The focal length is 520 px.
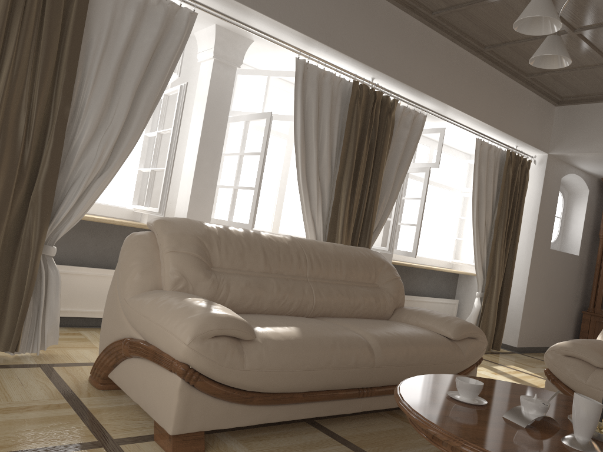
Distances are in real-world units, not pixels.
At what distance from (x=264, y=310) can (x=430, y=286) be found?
392 centimetres

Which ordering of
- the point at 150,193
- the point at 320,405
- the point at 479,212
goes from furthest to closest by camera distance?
the point at 479,212
the point at 150,193
the point at 320,405

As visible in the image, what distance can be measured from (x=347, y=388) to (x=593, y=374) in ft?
5.02

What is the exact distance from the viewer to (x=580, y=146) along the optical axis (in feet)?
18.7

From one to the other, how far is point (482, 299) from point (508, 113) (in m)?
2.01

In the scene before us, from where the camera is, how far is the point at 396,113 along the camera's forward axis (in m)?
4.58

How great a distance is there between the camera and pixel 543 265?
6.15 m

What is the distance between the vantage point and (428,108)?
473cm

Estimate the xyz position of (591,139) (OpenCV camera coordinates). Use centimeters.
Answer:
(313, -93, 564)

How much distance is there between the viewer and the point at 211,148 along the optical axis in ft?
12.7

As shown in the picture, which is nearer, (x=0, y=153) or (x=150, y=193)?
(x=0, y=153)

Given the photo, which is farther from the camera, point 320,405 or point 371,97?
point 371,97

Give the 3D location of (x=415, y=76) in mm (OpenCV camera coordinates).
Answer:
(966, -1265, 4426)

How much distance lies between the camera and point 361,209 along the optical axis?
171 inches

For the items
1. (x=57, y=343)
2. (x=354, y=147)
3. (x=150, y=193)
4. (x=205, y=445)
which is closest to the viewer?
(x=205, y=445)

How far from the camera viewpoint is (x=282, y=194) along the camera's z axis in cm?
492

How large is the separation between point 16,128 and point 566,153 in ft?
17.8

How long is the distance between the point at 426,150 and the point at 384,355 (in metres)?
4.08

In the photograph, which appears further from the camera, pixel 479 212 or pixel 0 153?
pixel 479 212

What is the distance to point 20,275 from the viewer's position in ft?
9.17

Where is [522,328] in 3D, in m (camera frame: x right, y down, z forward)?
(2.52, 1.17, 5.97)

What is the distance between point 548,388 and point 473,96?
2849mm

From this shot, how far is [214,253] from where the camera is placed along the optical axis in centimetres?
271
